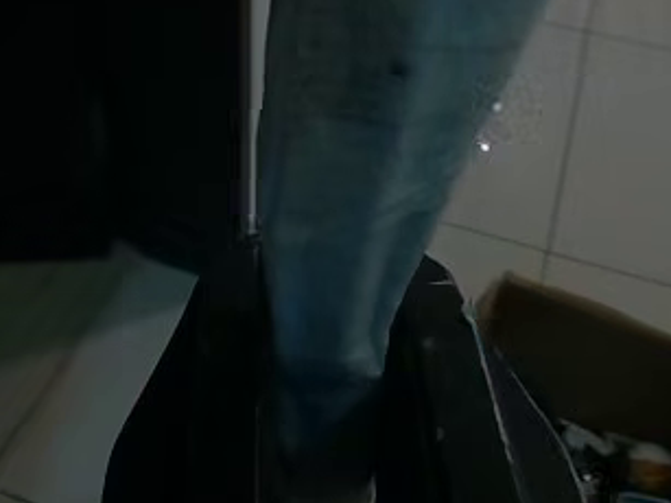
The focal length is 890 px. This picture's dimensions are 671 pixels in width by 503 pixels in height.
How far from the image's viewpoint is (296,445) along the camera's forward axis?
0.275 ft

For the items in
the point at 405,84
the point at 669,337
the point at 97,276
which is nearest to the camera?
the point at 405,84

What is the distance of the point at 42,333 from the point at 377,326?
37.81 inches

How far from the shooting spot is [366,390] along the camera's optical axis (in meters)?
0.08

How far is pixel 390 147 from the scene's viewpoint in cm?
6.4

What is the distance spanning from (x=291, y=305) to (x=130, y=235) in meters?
0.98

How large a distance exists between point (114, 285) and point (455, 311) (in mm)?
973

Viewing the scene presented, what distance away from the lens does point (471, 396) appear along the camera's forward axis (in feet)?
0.24

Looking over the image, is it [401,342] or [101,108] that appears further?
[101,108]

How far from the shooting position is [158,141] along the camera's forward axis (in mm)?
893

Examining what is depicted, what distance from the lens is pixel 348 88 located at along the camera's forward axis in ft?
0.20

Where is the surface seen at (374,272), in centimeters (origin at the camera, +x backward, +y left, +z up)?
(-7.1, -0.3, -0.2)

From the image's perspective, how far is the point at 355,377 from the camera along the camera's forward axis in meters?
0.08

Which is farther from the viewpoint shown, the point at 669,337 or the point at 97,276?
the point at 97,276

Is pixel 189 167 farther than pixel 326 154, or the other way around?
pixel 189 167

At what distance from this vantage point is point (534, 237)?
1.06 metres

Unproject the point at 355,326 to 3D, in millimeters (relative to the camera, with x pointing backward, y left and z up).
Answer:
(-75, -1, -6)

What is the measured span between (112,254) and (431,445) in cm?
101.2

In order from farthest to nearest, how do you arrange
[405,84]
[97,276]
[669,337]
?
1. [97,276]
2. [669,337]
3. [405,84]

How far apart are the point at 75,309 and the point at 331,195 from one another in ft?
3.21

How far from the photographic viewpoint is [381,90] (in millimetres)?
62

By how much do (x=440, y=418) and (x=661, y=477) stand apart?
774 mm

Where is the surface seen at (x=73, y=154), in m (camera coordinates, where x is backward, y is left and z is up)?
(-0.916, 0.278, 0.102)
